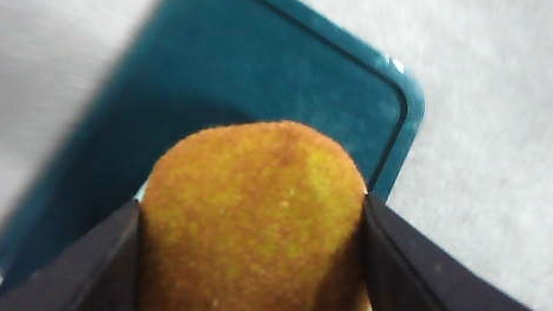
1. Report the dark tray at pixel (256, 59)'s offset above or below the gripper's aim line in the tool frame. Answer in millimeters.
Down 25 mm
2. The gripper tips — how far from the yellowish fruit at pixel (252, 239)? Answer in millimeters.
20 mm
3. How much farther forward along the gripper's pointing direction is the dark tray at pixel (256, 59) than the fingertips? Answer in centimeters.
19.1 cm
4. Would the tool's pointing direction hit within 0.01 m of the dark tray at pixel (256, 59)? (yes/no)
No
